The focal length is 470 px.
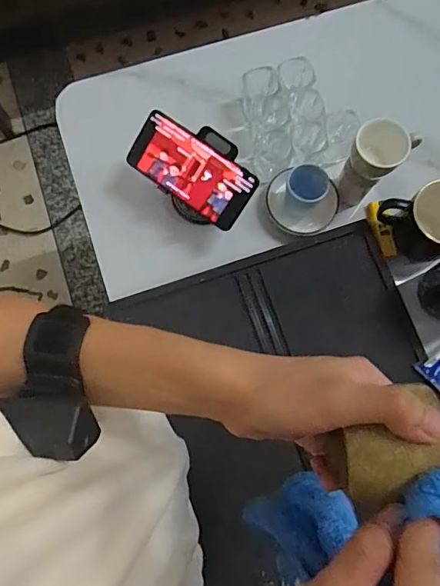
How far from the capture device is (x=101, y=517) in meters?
0.285

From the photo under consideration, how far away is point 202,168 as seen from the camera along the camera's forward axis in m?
0.580

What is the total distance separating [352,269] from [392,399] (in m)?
0.425

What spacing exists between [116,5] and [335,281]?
102.2 centimetres

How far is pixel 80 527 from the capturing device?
267 mm

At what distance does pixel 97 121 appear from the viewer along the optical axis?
703 mm

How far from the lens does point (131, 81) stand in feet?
2.296

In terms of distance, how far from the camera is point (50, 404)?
0.937 ft

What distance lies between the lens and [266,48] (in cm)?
72.6

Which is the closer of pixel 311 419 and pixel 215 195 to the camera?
pixel 311 419

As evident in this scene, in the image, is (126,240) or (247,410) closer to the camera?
(247,410)

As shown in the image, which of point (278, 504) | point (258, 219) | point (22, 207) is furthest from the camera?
point (22, 207)

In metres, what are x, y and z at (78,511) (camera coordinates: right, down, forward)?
(-0.082, 0.127, 0.271)

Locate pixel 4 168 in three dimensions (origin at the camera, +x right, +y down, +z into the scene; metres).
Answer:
(-0.664, -0.383, 1.439)

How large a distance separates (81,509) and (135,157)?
449 mm

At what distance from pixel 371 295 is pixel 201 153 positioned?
0.293 meters

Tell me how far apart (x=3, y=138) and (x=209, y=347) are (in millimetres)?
1424

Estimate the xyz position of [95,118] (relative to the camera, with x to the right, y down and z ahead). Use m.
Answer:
(-0.188, -0.263, 0.703)

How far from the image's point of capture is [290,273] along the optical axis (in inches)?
25.04

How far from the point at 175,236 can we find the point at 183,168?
107 millimetres

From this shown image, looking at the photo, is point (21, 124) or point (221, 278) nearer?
point (221, 278)

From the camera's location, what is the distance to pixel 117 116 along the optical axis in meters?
0.696

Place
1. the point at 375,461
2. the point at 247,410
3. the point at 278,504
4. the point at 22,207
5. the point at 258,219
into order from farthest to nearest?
1. the point at 22,207
2. the point at 258,219
3. the point at 278,504
4. the point at 247,410
5. the point at 375,461
